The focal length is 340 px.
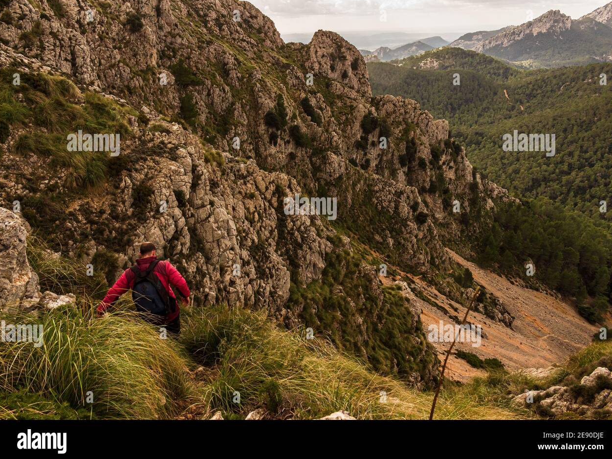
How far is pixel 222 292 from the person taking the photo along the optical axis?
660 inches

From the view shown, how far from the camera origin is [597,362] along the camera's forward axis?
11426mm

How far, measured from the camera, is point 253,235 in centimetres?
2258

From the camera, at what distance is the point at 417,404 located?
6.01 meters

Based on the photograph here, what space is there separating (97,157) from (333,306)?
18.6 meters

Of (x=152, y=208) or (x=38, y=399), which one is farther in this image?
(x=152, y=208)

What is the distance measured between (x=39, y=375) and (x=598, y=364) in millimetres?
15252

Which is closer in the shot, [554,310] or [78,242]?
[78,242]

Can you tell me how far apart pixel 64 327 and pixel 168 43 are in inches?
2205

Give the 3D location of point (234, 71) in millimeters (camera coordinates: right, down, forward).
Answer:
(-11206, -24794, 53833)

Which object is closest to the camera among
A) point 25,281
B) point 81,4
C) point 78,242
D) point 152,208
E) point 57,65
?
point 25,281

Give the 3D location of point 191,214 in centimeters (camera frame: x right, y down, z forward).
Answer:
(-536, -71, 1617)

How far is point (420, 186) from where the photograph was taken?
3018 inches

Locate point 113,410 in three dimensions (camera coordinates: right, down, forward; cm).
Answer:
(-233, 219, 416)

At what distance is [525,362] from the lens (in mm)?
50078

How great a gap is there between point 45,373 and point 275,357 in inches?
130

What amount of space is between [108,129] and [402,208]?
5344cm

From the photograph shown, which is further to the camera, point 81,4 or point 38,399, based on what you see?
point 81,4

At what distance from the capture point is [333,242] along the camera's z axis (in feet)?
107

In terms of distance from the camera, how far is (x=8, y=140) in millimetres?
11221

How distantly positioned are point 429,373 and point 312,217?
55.9 feet

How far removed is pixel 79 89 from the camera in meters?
15.9

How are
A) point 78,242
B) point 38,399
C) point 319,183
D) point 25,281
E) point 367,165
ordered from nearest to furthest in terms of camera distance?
point 38,399 → point 25,281 → point 78,242 → point 319,183 → point 367,165
